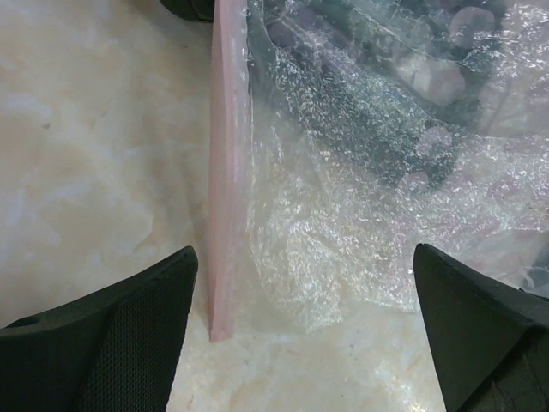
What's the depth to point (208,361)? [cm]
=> 26.3 cm
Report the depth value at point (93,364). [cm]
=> 8.0 cm
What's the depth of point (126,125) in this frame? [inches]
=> 10.2 in
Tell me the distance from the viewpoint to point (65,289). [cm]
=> 23.5 cm
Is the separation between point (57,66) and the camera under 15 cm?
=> no
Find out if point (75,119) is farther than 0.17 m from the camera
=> yes
